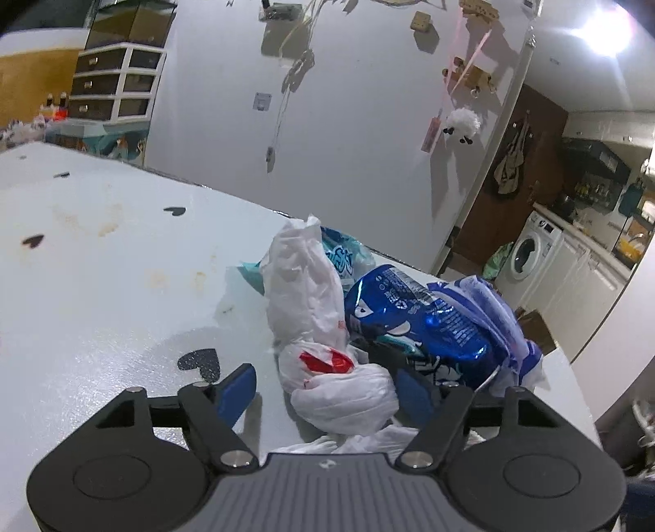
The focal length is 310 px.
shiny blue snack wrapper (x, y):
(418, 315)
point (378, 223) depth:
881 millimetres.
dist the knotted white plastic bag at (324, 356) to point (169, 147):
1132 millimetres.
